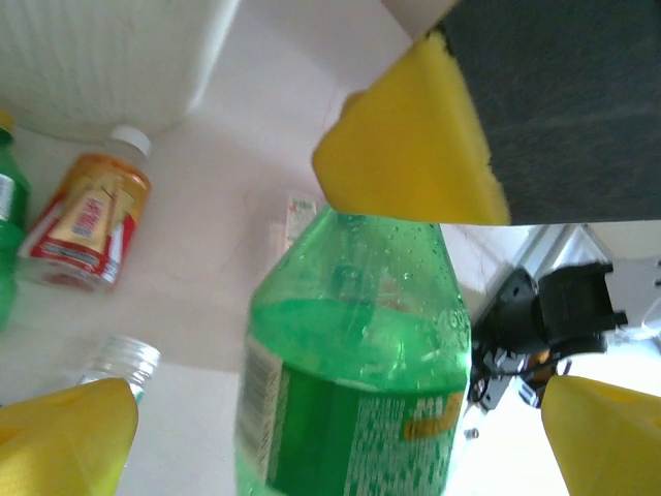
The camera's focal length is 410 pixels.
Operator: Which is closer, the yellow cap at (5,118) or the green bottle at (356,369), to the gripper fingertips?
Robot: the green bottle
